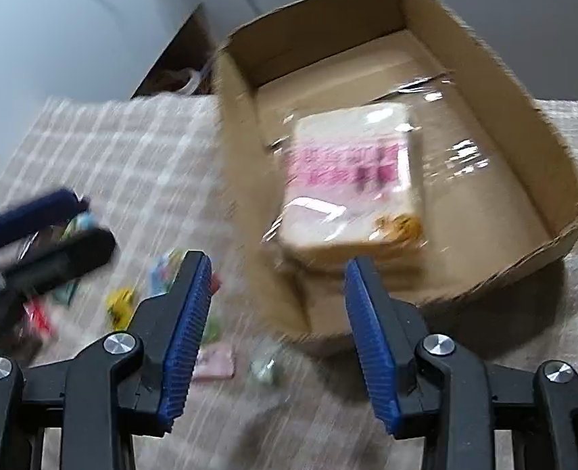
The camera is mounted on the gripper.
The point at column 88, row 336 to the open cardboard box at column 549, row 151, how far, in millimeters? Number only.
329
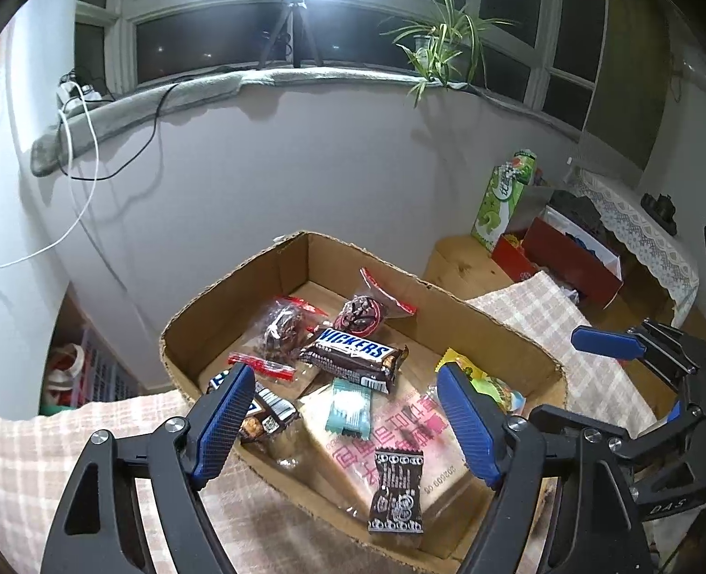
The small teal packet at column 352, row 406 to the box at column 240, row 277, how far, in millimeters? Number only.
127
